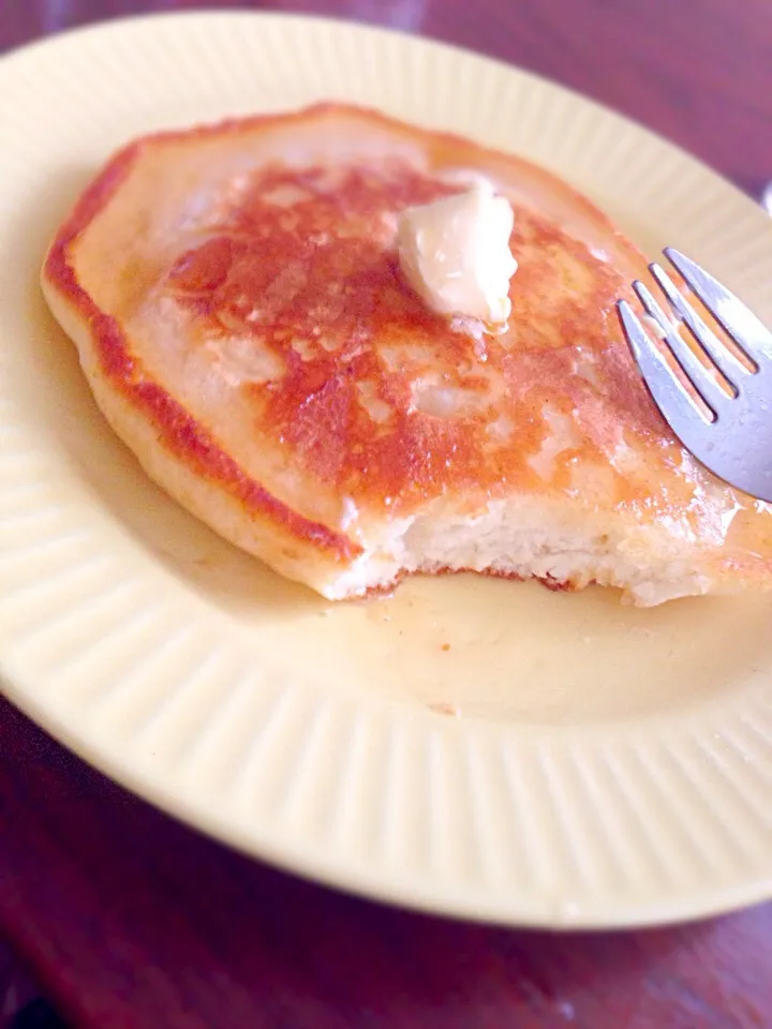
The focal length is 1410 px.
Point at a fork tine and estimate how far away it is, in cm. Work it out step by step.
Pixel: (684, 355)
Edge pixels: (634, 282), (722, 408)
Size in the image = sqrt((722 - 634)^2 + (408 - 282)^2) = 154 px
True size: about 3.0 cm
Depth = focal length * true size / size in the image = 1410 * 3.0 / 154 = 27.5 cm
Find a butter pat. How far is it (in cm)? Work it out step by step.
Pixel: (461, 254)
Edge pixels: (447, 196), (490, 329)
Size in the image = sqrt((490 - 447)^2 + (329 - 196)^2) = 140 px
True size: about 2.8 cm
Depth = focal length * true size / size in the image = 1410 * 2.8 / 140 = 28.2 cm
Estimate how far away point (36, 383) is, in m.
0.272
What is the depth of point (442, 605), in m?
0.269
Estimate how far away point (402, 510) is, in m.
0.260
